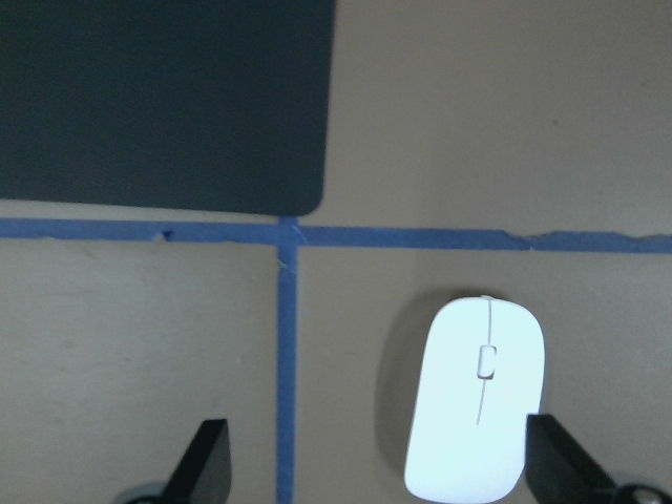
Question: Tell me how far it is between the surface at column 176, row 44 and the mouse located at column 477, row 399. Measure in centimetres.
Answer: 20.8 centimetres

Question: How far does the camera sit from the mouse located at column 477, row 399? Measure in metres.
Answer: 0.227 metres

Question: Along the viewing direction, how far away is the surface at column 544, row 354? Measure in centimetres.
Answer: 24.5 centimetres

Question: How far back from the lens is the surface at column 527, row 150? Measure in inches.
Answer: 8.8 inches

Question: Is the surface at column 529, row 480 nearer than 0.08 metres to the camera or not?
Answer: no

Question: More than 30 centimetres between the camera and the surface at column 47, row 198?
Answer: no

